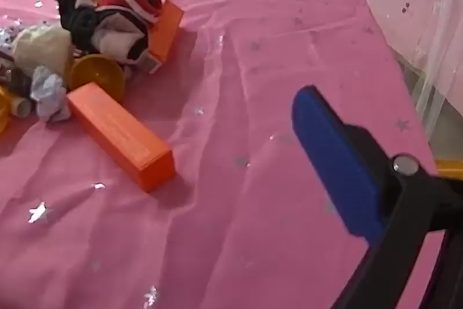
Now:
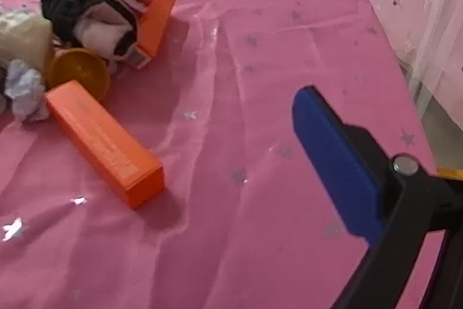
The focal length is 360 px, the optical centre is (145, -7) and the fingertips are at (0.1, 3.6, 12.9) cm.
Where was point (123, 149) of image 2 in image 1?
[137, 136]
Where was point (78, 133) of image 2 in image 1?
[97, 126]
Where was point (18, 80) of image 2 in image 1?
[42, 84]
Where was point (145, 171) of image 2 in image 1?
[157, 153]
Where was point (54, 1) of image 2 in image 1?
[73, 15]
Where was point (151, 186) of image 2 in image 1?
[163, 170]
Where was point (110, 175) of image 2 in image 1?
[125, 159]
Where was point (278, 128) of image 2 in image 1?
[279, 120]
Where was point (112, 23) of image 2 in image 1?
[125, 30]
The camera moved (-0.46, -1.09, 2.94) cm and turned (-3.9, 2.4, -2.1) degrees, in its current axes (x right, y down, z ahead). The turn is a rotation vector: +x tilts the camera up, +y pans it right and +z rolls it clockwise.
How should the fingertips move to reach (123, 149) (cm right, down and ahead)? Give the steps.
Match in image 1: (137, 136)
Lens distortion: noticeable, but triangulation still works here
Without the rotation = (137, 136) rotated by (3.9, -2.4, 2.1) degrees = (118, 108)
Disparity in y = 108 - 149 = -41 px
Pixels from centre = 108 - (-7) = 115 px
Depth = (focal length * move down - pixels from centre * move ahead) / disparity = (360 * (-1.09) - 115 * 2.94) / (-41) = (-392.4 - 338.1) / (-41) = -730.5 / (-41) = 17.8 cm
Right of the camera ~ -1.2 cm
Down from the camera ~ 8.3 cm
Offset = (right, down, depth) - fingertips = (-1.2, 8.3, 17.8) - (0.1, 3.6, 12.9) = (-1.3, 4.7, 4.9) cm
Between the fingers? no
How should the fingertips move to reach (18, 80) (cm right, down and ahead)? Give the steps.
Match in image 1: (42, 84)
Lens distortion: noticeable, but triangulation still works here
Without the rotation = (42, 84) rotated by (3.9, -2.4, 2.1) degrees = (24, 55)
Disparity in y = 55 - 80 = -25 px
Pixels from centre = 55 - (-7) = 62 px
Depth = (focal length * move down - pixels from centre * move ahead) / disparity = (360 * (-1.09) - 62 * 2.94) / (-25) = (-392.4 - 182.28) / (-25) = -574.68 / (-25) = 23.0 cm
Right of the camera ~ -8.7 cm
Down from the camera ~ 6.0 cm
Offset = (right, down, depth) - fingertips = (-8.7, 6.0, 23.0) - (0.1, 3.6, 12.9) = (-8.8, 2.4, 10.1) cm
Between the fingers? no
